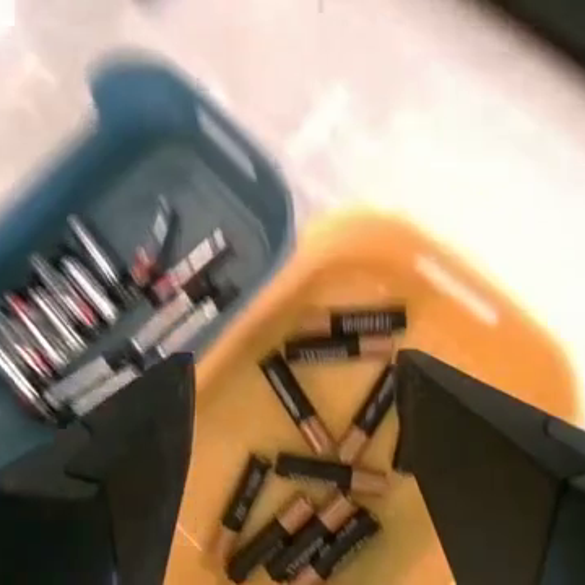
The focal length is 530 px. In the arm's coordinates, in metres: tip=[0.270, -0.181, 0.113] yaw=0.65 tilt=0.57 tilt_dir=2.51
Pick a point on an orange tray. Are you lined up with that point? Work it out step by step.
Orange tray: pixel (366, 260)
Going straight down, the gripper lands at: (323, 384)
Offset right in the image ~ 0.018 m
Offset up in the image ~ 0.047 m
Image right, in the arm's axes = (cos(yaw), sin(yaw)) = (cos(0.65), sin(0.65)) = (0.796, 0.605)
Image up, in the arm's axes = (-sin(yaw), cos(yaw)) = (-0.605, 0.796)
Move = offset right * image right + offset up * image up = 0.018 * (0.796, 0.605) + 0.047 * (-0.605, 0.796) = (-0.014, 0.048) m
Goal = tip + move = (0.270, -0.181) + (-0.014, 0.048) = (0.256, -0.133) m
Distance to move = sqrt((-0.014)**2 + 0.048**2) = 0.050 m
Lined up (within 0.02 m)? 0.050 >= 0.02, so no
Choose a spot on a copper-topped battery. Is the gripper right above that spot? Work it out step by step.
Copper-topped battery: pixel (275, 368)
Going straight down, the gripper lands at: (323, 384)
Offset right in the image ~ -0.020 m
Offset up in the image ~ 0.007 m
Image right, in the arm's axes = (cos(yaw), sin(yaw)) = (cos(0.65), sin(0.65)) = (0.796, 0.605)
Image up, in the arm's axes = (-sin(yaw), cos(yaw)) = (-0.605, 0.796)
Move = offset right * image right + offset up * image up = -0.020 * (0.796, 0.605) + 0.007 * (-0.605, 0.796) = (-0.020, -0.007) m
Goal = tip + move = (0.270, -0.181) + (-0.020, -0.007) = (0.250, -0.188) m
Distance to move = sqrt((-0.020)**2 + (-0.007)**2) = 0.021 m
Lined up (within 0.02 m)? 0.021 >= 0.02, so no
